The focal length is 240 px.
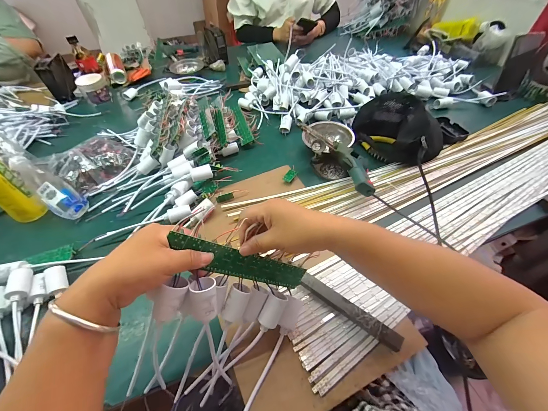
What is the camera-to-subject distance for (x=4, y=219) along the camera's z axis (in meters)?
0.531

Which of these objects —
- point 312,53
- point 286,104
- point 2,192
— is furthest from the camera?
point 312,53

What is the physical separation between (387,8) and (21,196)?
4.535ft

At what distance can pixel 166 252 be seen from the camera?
0.245 m

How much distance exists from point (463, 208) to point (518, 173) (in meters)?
0.179

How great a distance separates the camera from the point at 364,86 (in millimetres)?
749

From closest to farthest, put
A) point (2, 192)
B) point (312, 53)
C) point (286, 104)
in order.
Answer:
point (2, 192), point (286, 104), point (312, 53)

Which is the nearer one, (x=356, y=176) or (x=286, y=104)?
(x=356, y=176)

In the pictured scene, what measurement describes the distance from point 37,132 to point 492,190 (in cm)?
118.9

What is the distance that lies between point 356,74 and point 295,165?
43.0 cm

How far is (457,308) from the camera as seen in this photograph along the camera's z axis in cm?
24.9

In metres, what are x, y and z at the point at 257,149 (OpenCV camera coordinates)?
(-0.044, -0.152, 0.649)

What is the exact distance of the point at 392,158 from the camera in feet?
1.864

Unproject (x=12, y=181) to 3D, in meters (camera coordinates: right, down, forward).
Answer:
(-0.517, -0.047, 0.477)

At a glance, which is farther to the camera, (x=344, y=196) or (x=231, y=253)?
(x=344, y=196)

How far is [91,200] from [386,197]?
2.158ft

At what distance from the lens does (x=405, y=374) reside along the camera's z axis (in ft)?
1.426

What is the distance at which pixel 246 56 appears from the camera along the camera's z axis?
3.228 ft

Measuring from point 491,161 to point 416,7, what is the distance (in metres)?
0.876

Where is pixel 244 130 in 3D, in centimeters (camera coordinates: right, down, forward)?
(-8.3, -21.0, 67.4)

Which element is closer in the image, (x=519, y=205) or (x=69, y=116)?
(x=519, y=205)

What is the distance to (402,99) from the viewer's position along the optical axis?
553 mm

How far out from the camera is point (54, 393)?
182mm
